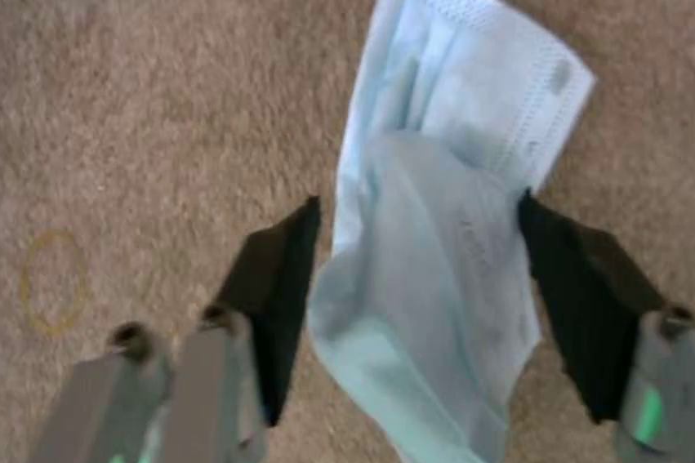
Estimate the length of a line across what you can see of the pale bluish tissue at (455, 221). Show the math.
Physical span ≈ 6.1 cm
Edge pixels: (335, 196), (521, 236)
Span in pixels = sqrt((521 - 335)^2 + (236 - 196)^2) = 190 px
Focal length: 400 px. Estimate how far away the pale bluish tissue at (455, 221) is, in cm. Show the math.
Depth = focal length * physical span / span in pixels = 400 * 6.1 / 190 = 12.8 cm
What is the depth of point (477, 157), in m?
0.123
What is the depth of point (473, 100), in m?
0.120
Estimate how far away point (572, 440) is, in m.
0.141
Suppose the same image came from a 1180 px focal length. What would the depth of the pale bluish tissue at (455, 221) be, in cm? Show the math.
Depth = focal length * physical span / span in pixels = 1180 * 6.1 / 190 = 37.9 cm
